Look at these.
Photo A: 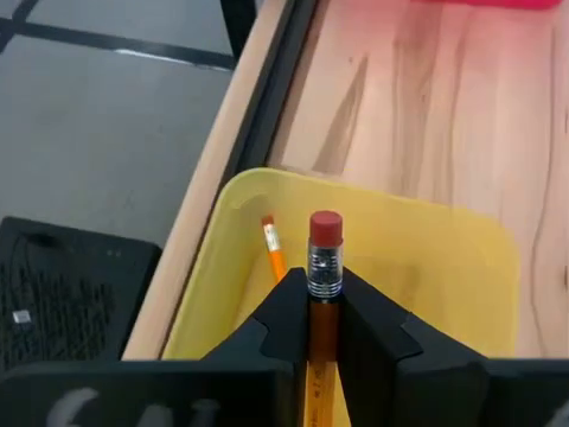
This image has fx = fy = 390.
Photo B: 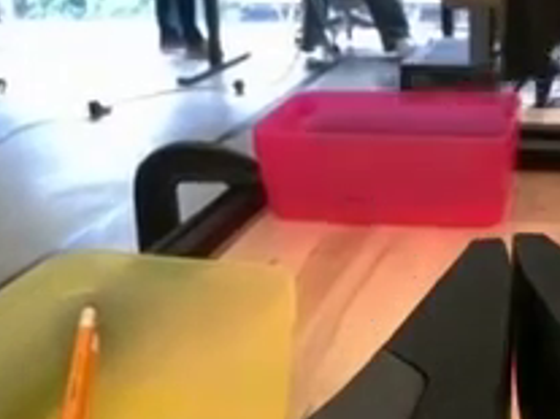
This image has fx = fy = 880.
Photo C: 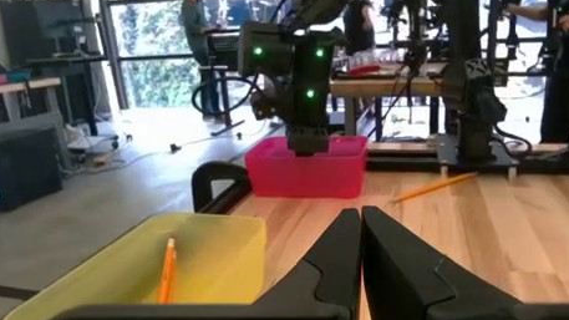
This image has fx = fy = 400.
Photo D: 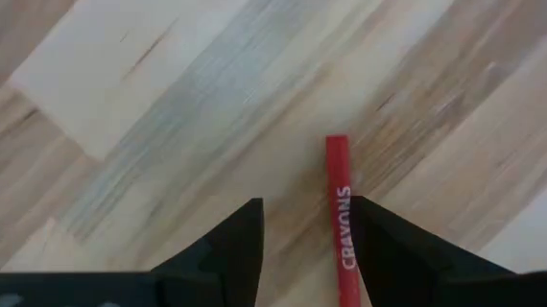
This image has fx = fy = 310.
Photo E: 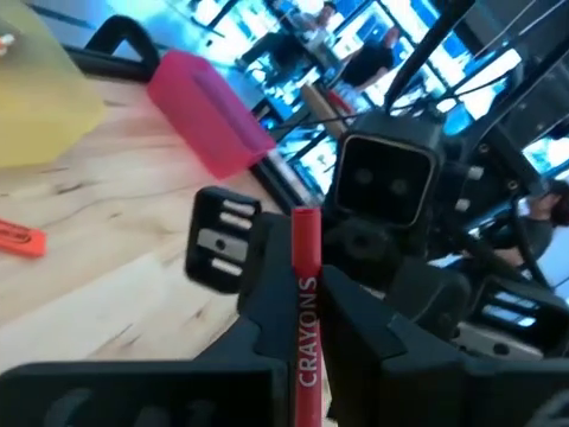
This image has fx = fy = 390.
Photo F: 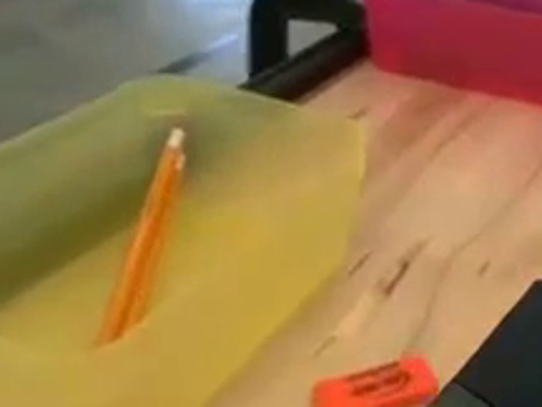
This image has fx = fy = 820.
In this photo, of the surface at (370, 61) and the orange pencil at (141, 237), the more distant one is the surface at (370, 61).
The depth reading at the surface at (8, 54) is 111 inches.
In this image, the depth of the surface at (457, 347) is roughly 14 inches.
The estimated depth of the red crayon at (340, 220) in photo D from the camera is 4 inches.
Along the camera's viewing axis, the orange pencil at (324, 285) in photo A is 3 inches out.
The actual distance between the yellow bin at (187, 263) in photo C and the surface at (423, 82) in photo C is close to 64 inches.
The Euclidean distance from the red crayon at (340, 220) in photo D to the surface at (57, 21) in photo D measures 5 inches.
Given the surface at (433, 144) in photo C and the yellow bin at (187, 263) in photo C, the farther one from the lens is the surface at (433, 144) in photo C.
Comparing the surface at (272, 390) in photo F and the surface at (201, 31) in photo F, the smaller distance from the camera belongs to the surface at (272, 390) in photo F.
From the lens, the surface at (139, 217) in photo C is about 104 inches away.
